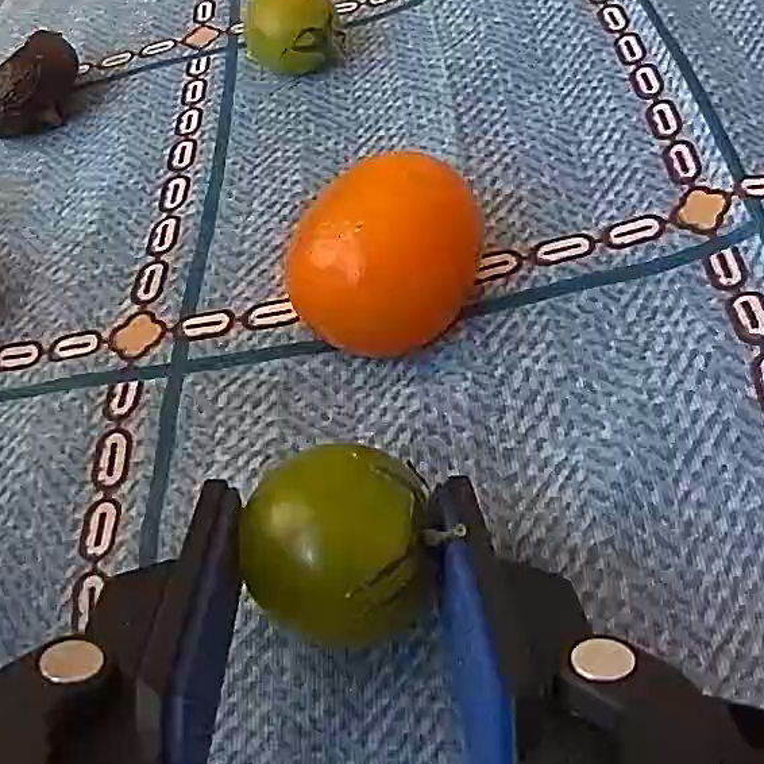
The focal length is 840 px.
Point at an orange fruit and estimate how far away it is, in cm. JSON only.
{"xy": [385, 250], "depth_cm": 14.7}
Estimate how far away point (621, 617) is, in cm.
11.4
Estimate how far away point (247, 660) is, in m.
0.126
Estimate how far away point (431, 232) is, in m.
0.147
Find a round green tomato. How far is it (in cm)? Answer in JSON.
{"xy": [332, 560], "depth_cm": 10.4}
